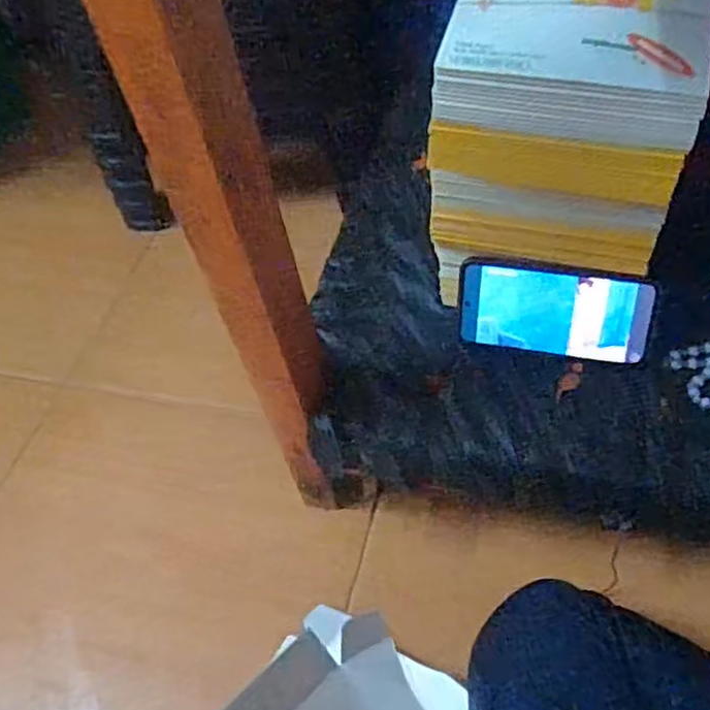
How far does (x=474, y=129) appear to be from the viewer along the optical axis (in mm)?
504

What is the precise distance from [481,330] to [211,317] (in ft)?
1.310

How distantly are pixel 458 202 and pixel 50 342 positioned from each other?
59.1cm

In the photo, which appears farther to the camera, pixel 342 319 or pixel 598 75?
pixel 342 319

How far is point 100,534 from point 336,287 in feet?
1.135

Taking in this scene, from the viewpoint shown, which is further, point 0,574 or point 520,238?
point 0,574

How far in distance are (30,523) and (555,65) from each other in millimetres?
651

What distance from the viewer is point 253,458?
30.43 inches

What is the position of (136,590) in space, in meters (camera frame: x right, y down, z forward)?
(-0.204, 0.223, 0.698)

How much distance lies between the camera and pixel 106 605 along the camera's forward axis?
68.8 centimetres

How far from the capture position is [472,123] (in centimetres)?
50.0

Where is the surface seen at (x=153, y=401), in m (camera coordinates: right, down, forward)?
(-0.226, 0.053, 0.838)

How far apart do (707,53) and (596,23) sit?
0.074m

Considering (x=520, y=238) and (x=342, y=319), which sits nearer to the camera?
(x=520, y=238)

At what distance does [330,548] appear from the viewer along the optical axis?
27.20 inches

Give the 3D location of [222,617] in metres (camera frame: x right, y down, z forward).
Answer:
(-0.120, 0.240, 0.669)

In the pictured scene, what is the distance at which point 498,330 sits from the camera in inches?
23.70

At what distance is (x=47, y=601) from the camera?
697mm

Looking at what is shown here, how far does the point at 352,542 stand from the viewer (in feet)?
2.254

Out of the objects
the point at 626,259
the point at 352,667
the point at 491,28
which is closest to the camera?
the point at 352,667

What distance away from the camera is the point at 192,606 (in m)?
0.680

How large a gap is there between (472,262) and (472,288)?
2.2cm

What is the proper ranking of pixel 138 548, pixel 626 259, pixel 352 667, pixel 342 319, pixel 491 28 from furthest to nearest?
1. pixel 138 548
2. pixel 342 319
3. pixel 626 259
4. pixel 491 28
5. pixel 352 667
